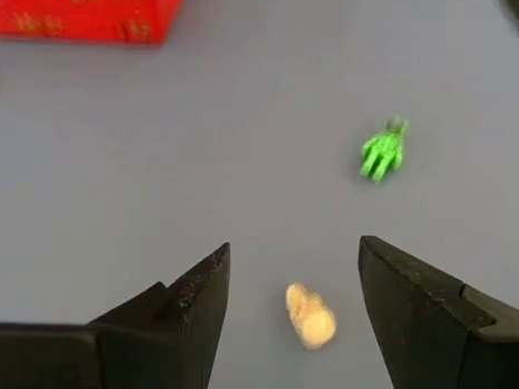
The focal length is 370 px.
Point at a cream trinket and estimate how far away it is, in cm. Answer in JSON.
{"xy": [309, 315], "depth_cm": 13.6}
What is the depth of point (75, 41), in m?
0.24
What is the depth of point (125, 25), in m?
0.22
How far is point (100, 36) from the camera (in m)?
0.23
